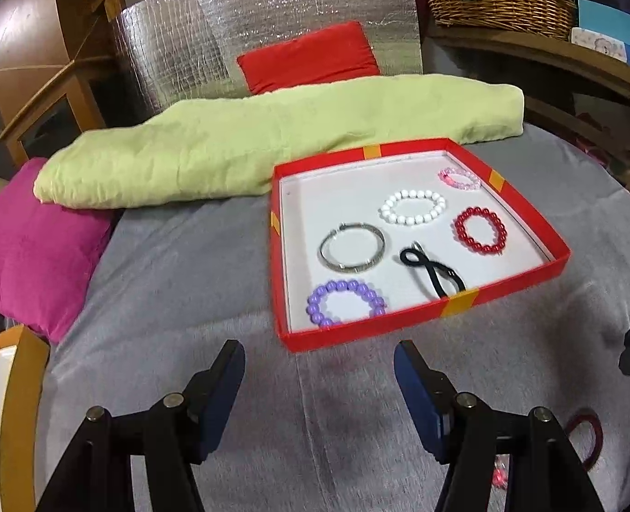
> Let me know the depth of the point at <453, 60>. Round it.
I'd say 32 in.
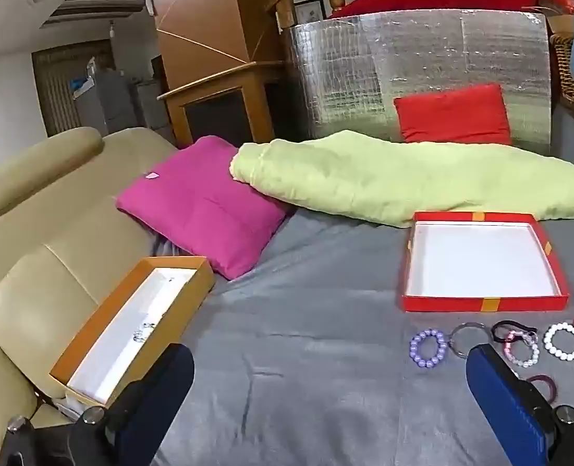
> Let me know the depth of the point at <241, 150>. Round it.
I'd say 30 in.
